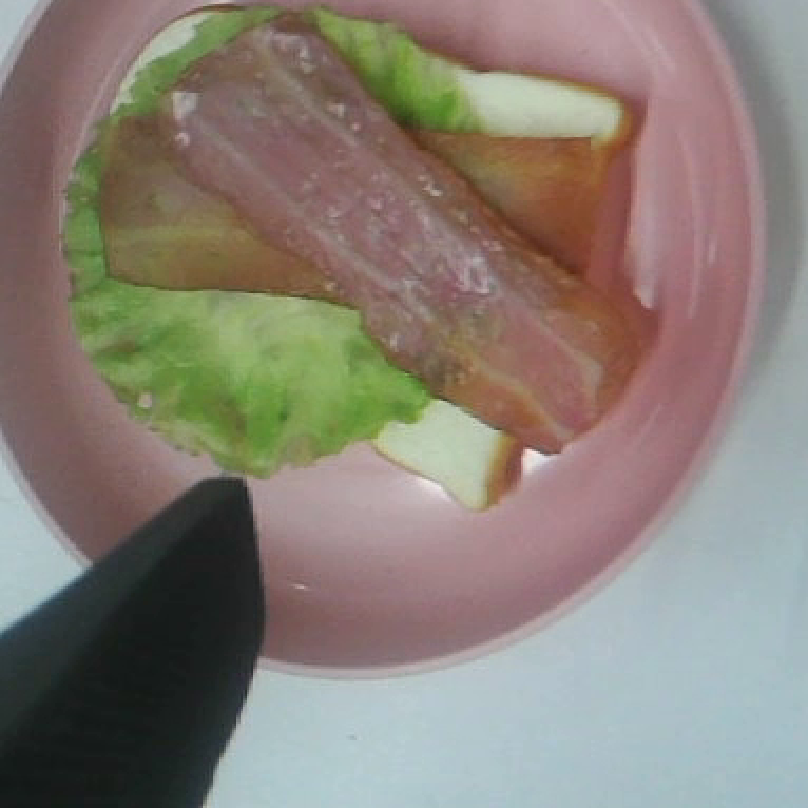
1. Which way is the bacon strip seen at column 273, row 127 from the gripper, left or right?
left
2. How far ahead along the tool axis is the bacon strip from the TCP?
~153 mm
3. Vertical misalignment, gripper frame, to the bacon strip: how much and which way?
11 mm up
